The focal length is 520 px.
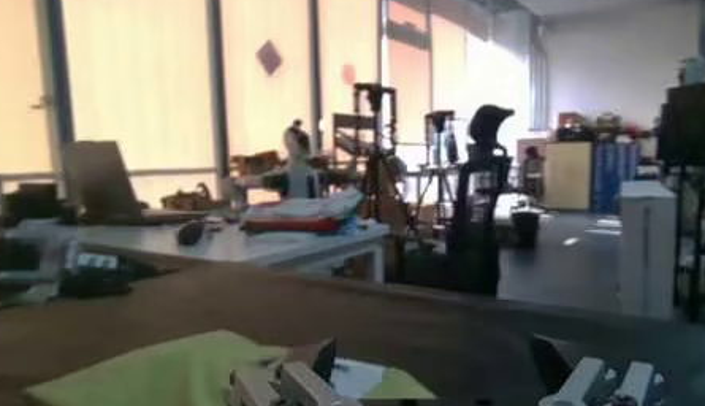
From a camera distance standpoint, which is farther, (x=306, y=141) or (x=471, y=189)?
(x=306, y=141)

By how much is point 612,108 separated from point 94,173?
283.34 inches

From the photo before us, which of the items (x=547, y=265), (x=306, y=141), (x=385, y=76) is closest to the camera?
(x=306, y=141)

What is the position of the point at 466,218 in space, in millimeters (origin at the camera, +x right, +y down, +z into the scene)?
(464, 61, 2075)

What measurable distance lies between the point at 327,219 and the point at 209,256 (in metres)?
0.317

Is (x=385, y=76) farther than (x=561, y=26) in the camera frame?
No

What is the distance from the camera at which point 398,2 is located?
670.5cm

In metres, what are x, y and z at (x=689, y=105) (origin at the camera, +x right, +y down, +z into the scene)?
(1.358, -0.395, 1.970)

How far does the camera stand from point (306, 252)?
1216 mm

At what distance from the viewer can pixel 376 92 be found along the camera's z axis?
3.141m

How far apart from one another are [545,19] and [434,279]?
6659 mm

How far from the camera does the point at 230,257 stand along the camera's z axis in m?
1.107

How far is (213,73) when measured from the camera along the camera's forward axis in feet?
15.197

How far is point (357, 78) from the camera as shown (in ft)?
20.298

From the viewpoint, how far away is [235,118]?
485.9cm

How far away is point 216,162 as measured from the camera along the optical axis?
4715 millimetres

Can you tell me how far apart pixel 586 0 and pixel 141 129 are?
6.146 m

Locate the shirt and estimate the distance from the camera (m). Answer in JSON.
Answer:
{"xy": [162, 395], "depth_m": 0.396}
